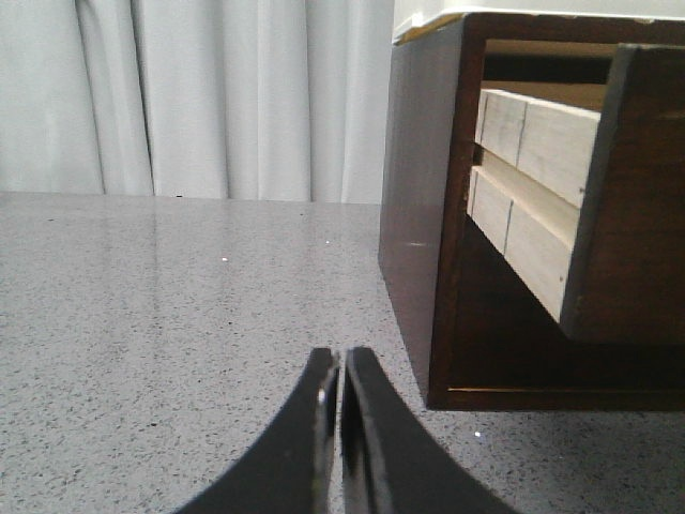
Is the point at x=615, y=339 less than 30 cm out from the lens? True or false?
true
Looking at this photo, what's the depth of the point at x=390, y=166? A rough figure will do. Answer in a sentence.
It's 46 cm away.
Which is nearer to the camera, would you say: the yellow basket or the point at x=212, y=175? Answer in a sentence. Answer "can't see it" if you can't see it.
can't see it
